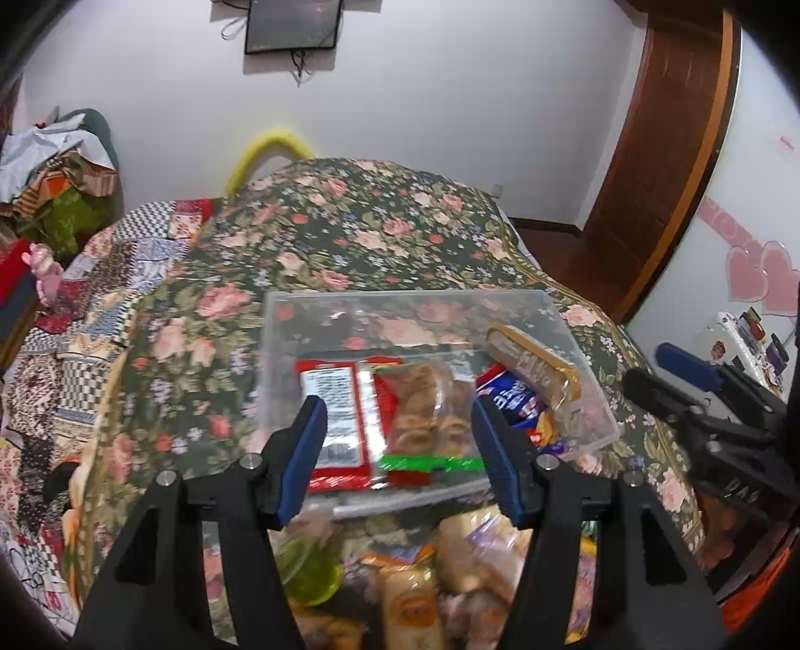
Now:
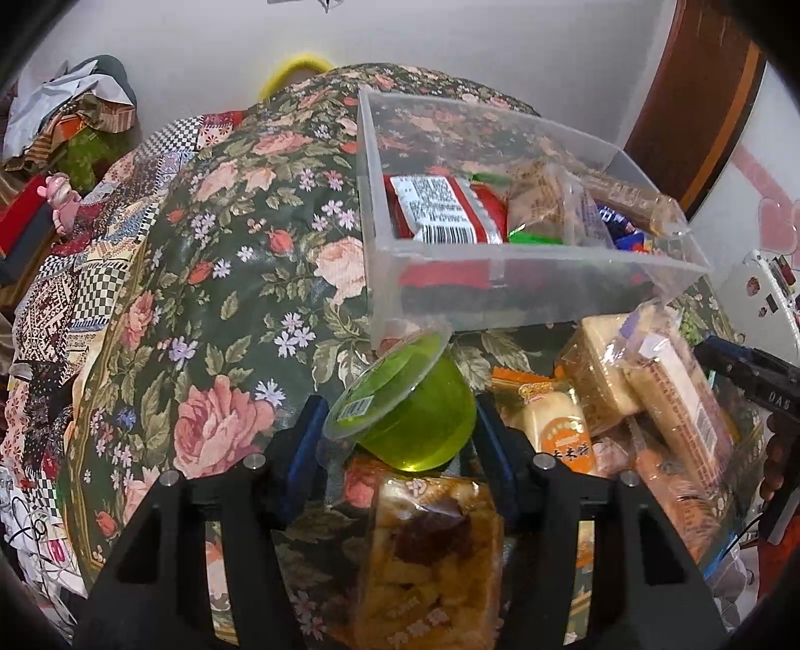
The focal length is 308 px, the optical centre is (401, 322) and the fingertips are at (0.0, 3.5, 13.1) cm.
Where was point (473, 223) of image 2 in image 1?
[359, 432]
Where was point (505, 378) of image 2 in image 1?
[373, 560]
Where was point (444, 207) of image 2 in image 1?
[338, 416]
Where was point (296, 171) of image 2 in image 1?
[230, 349]
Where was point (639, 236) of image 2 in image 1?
[533, 421]
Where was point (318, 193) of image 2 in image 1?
[248, 378]
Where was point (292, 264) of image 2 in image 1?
[229, 448]
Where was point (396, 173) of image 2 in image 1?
[311, 356]
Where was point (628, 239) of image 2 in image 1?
[521, 425]
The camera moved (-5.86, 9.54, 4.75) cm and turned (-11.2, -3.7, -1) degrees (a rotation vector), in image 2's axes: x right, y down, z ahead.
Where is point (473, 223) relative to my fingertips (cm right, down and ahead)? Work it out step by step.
Same point in image 1: (359, 432)
Lens distortion: too large to triangulate
Depth ~ 17.0 cm
Right of the camera ~ 4.2 cm
Down from the camera ~ -5.8 cm
From the fingertips = (right, down, depth) - fingertips = (4.2, -5.8, 17.0) - (0.0, 3.5, 13.1) = (4.2, -9.3, 3.9) cm
Between the fingers? no
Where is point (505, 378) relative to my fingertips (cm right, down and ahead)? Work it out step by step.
Same point in image 1: (373, 560)
Lens distortion: too large to triangulate
Depth ~ 13.6 cm
Right of the camera ~ 4.9 cm
Down from the camera ~ 2.6 cm
From the fingertips = (right, down, depth) - fingertips = (4.9, 2.6, 13.6) - (0.0, 3.5, 13.1) = (4.9, -0.9, 0.5) cm
Between the fingers? maybe
